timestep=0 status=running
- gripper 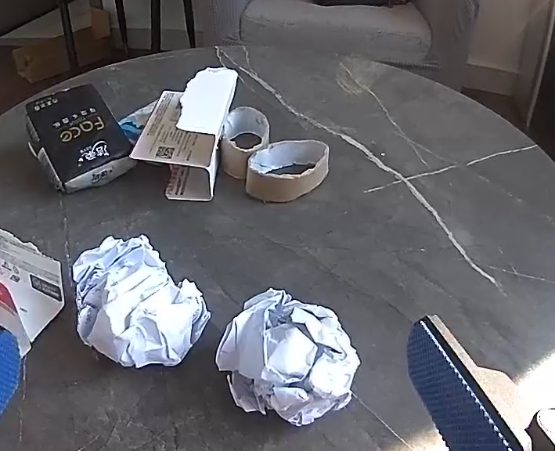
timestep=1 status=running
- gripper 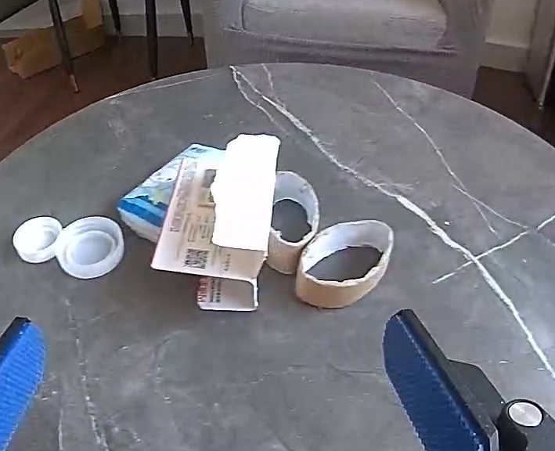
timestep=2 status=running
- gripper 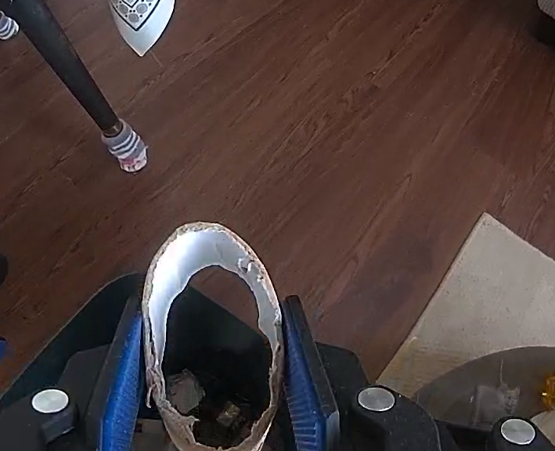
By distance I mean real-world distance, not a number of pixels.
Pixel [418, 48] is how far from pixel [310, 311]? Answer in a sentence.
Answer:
I get 58.2 cm.
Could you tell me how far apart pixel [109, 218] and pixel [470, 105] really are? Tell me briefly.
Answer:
About 66.4 cm, straight-line.
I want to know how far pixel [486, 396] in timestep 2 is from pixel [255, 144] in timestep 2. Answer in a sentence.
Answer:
It's about 51.8 cm.
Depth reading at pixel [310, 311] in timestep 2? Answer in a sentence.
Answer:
Pixel [310, 311] in timestep 2 sits about 64.4 cm away.
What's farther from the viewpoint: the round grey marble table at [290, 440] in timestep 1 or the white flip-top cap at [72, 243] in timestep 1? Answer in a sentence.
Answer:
That's the white flip-top cap.
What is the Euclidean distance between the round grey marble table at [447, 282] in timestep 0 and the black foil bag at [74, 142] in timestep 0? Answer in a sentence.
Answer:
I'd say 24.0 cm.
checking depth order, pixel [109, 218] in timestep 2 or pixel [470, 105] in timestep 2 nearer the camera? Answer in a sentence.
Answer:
Pixel [109, 218] in timestep 2 is closer.
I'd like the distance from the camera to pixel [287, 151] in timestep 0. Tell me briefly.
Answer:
Estimated at 31.9 cm.
